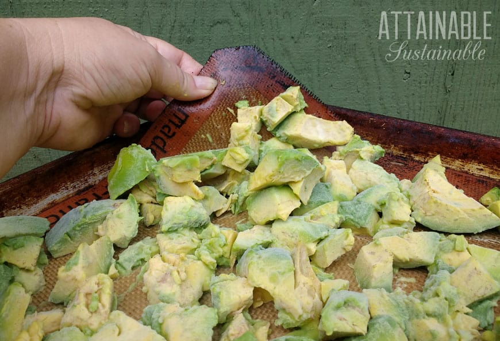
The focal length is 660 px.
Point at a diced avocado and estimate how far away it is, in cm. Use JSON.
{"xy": [79, 226], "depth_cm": 37.7}
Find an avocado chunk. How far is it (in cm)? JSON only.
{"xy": [312, 131], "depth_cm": 42.6}
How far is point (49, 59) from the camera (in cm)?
38.8
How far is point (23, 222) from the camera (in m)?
0.368
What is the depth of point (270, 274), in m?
0.334
